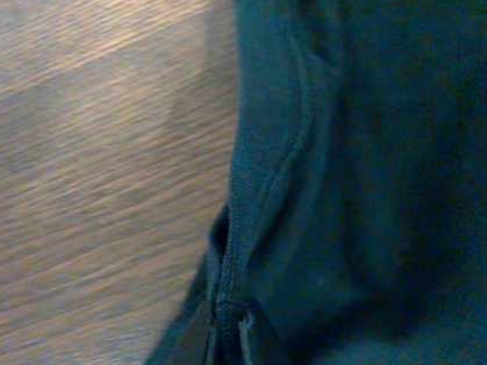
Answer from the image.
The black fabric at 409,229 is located 2.6 inches from the end effector's fingertips.
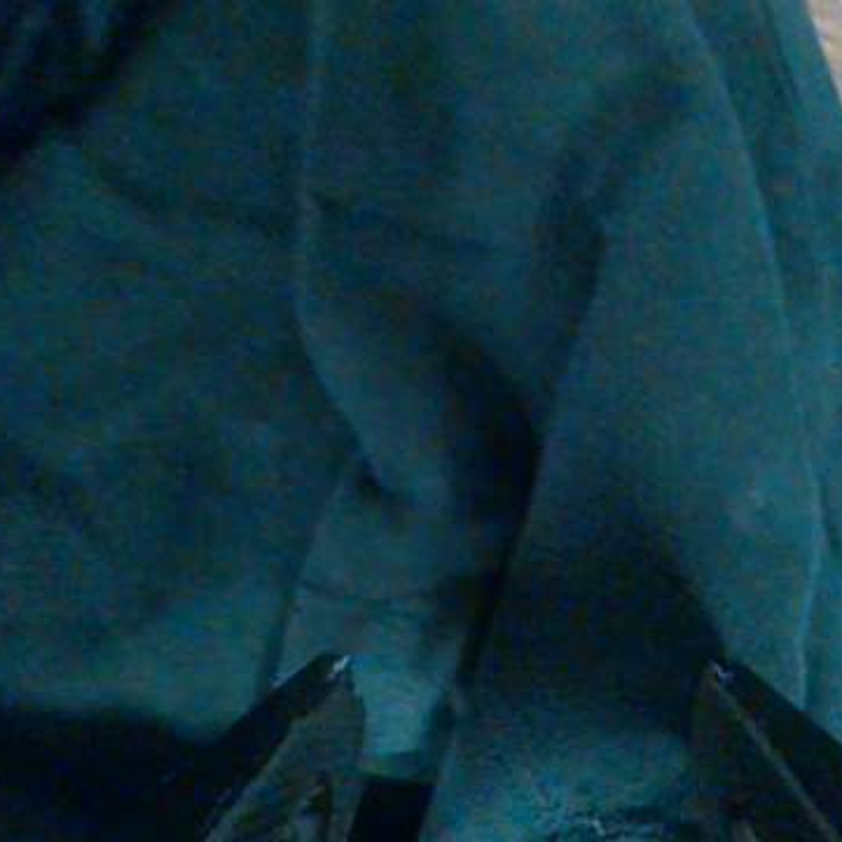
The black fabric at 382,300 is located 2.2 inches from the end effector's fingertips.
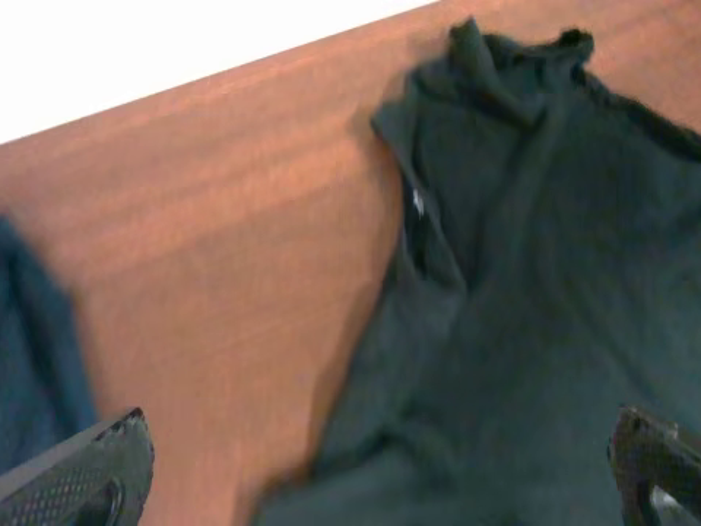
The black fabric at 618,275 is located 12.9 inches from the end effector's fingertips.
